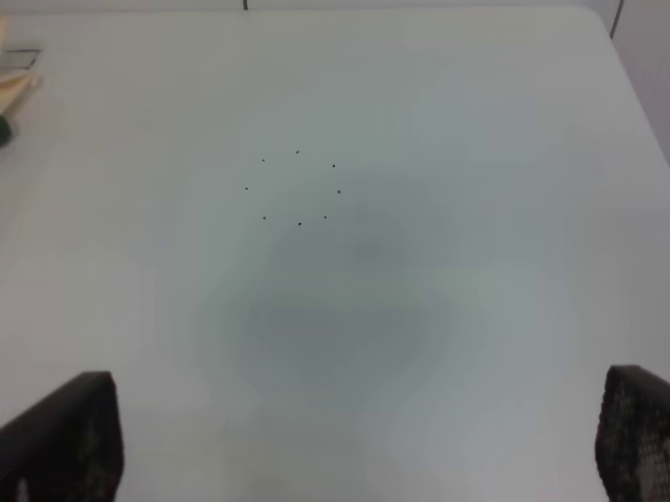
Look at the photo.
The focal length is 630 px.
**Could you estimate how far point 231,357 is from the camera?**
Roughly 421 mm.

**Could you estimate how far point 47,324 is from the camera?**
Roughly 443 mm.

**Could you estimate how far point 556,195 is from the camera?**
Roughly 503 mm.

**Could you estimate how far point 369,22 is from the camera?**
Roughly 686 mm.

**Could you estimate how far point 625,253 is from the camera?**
Roughly 461 mm.

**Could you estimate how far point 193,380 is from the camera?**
Roughly 411 mm.

